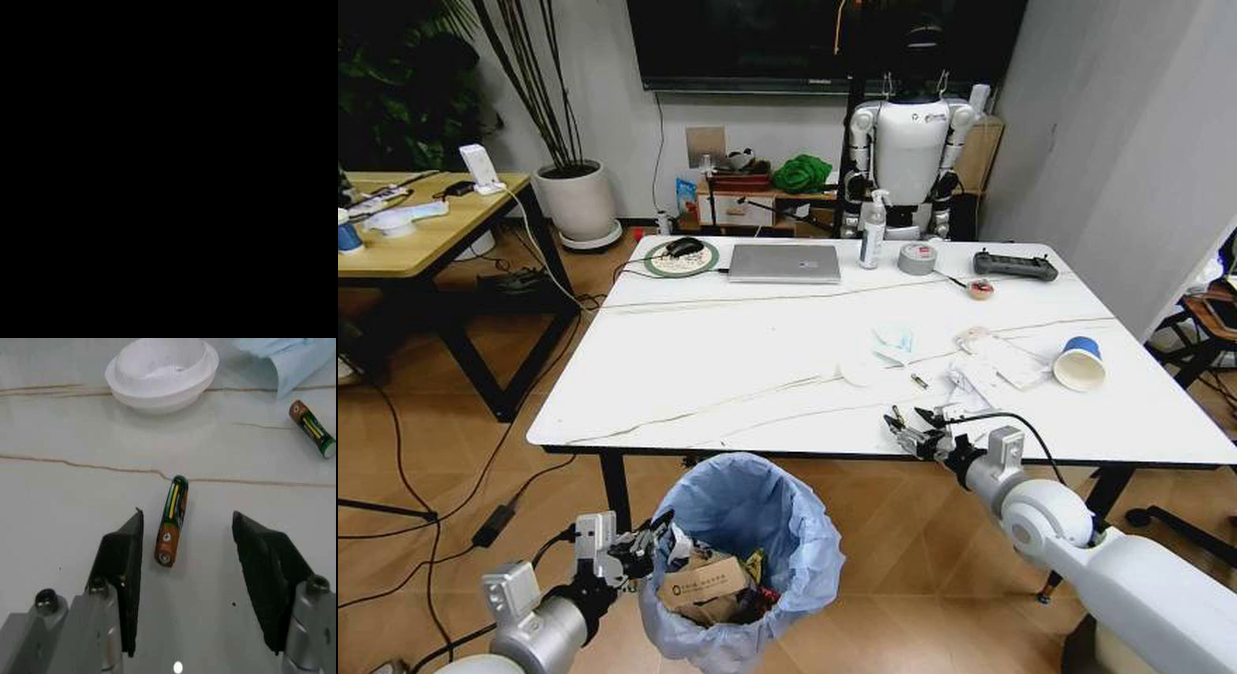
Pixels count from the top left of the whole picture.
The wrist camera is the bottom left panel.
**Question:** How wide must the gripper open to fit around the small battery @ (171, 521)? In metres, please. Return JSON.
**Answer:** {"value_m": 0.011}

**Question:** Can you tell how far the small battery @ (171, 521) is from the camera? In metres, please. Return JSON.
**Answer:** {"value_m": 0.125}

